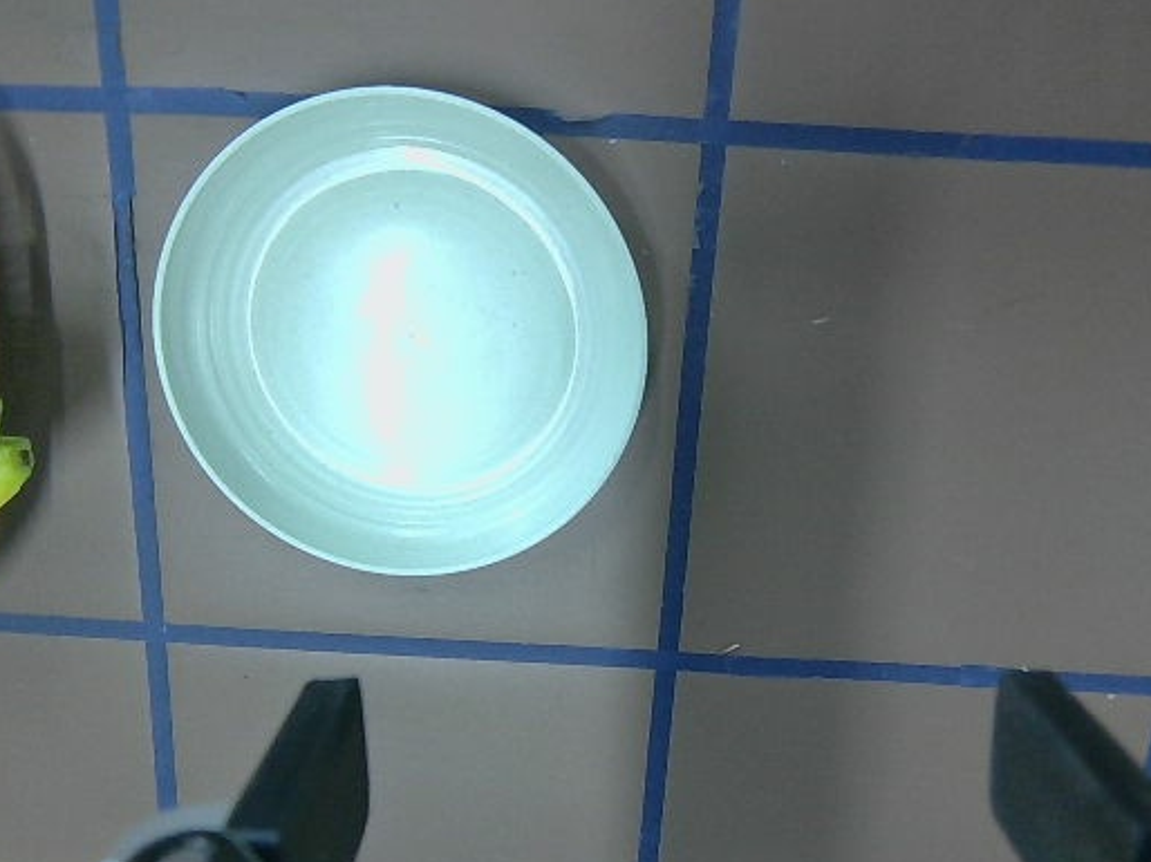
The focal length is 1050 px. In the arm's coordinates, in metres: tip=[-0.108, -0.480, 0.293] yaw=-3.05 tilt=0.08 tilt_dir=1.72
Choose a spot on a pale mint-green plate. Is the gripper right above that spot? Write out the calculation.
Pale mint-green plate: at (397, 316)
Going straight down, the gripper lands at: (641, 347)
Error right in the image ≈ -0.099 m
Error up in the image ≈ 0.012 m
Image right, in the arm's axes = (cos(yaw), sin(yaw)) = (cos(-3.05), sin(-3.05)) = (-0.996, -0.091)
Image up, in the arm's axes = (-sin(yaw), cos(yaw)) = (0.091, -0.996)
Move = error right * image right + error up * image up = -0.099 * (-0.996, -0.091) + 0.012 * (0.091, -0.996) = (0.100, -0.003) m
New position = tip + move = (-0.108, -0.480) + (0.100, -0.003) = (-0.008, -0.483) m
Distance to move = sqrt(0.100^2 + (-0.003)^2) = 0.100 m
Lined up (within 0.02 m)? 0.100 >= 0.02, so no
